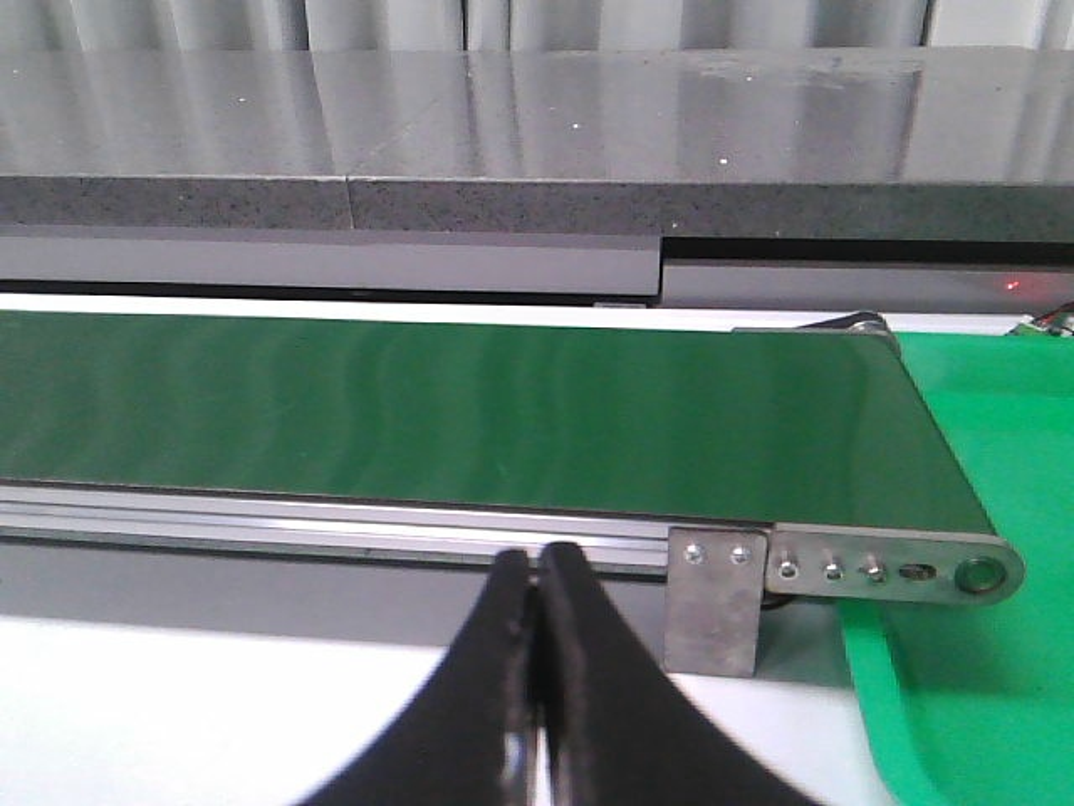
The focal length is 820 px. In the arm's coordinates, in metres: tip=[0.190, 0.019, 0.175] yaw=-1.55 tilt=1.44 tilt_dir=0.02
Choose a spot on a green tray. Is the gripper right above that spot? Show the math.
Green tray: pixel (974, 674)
Spot straight below the gripper: below the picture
Offset right in the picture ≈ 0.158 m
Offset up in the picture ≈ 0.134 m
Picture right, in the arm's axes = (cos(yaw), sin(yaw)) = (cos(-1.55), sin(-1.55)) = (0.021, -1.000)
Picture up, in the arm's axes = (-sin(yaw), cos(yaw)) = (1.000, 0.021)
Move = offset right * picture right + offset up * picture up = 0.158 * (0.021, -1.000) + 0.134 * (1.000, 0.021) = (0.137, -0.155) m
Target = tip + move = (0.190, 0.019) + (0.137, -0.155) = (0.327, -0.136) m
Length of the move = sqrt(0.137^2 + (-0.155)^2) = 0.207 m
Lined up (within 0.02 m)? 0.207 >= 0.02, so no
